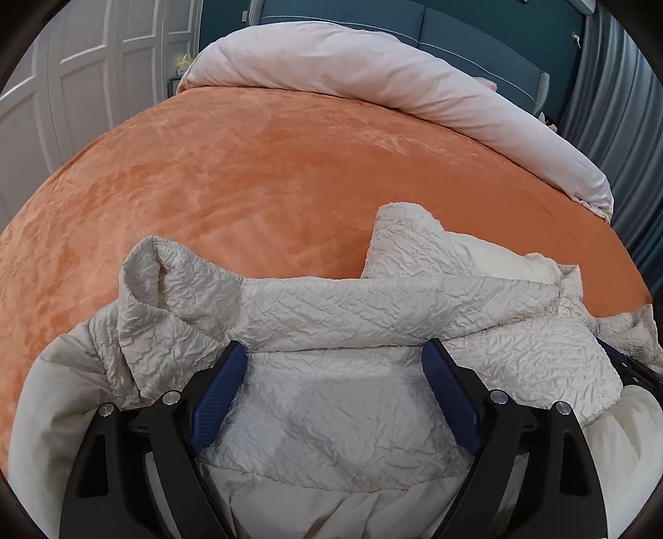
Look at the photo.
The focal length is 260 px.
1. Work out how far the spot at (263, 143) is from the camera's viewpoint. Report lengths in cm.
25.9
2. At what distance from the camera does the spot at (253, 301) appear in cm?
11.3
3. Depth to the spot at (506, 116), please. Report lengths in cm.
44.3
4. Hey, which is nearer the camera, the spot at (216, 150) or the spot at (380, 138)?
spot at (216, 150)
